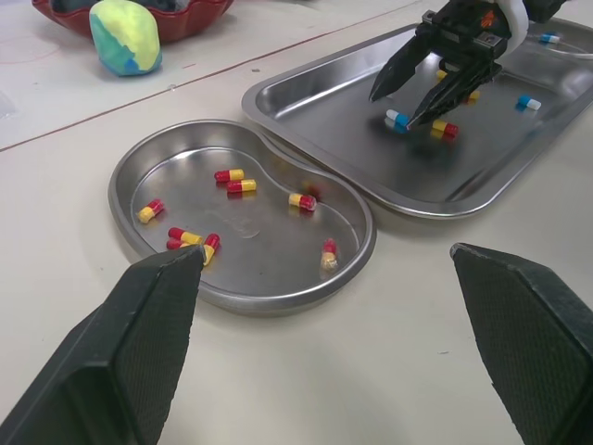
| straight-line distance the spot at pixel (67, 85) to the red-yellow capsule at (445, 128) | 36 centimeters |
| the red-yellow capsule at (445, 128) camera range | 30 centimeters |
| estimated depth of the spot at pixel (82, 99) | 34 centimeters |
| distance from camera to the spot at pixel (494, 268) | 8 centimeters |
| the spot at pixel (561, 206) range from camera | 24 centimeters |
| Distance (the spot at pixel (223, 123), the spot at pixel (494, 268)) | 23 centimeters |
